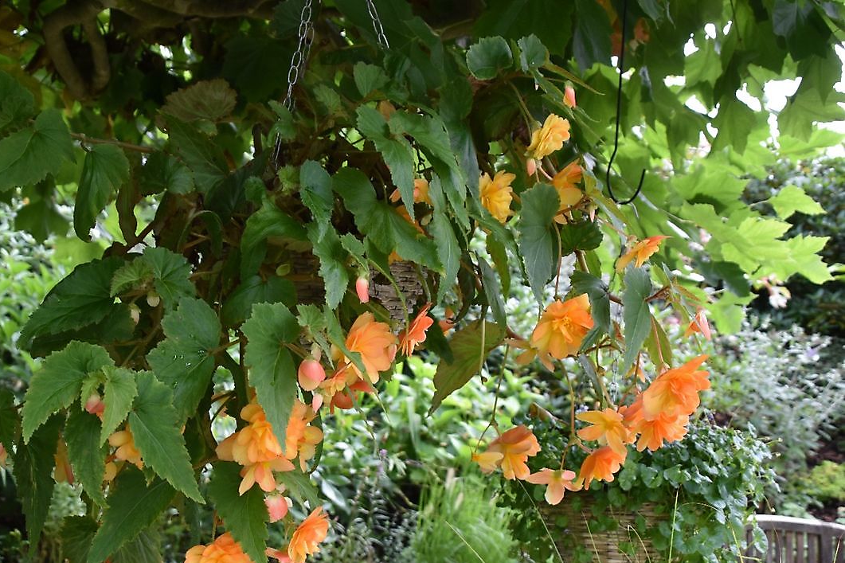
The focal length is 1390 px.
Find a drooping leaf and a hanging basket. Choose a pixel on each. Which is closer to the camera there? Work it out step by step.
Drooping leaf: at (273, 362), depth ≈ 136.4 cm
Hanging basket: at (605, 542), depth ≈ 305.0 cm
Compare the depths: 136.4 < 305.0
Answer: drooping leaf
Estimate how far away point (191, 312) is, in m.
1.396
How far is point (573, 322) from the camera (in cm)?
161.7
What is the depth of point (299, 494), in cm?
144.7
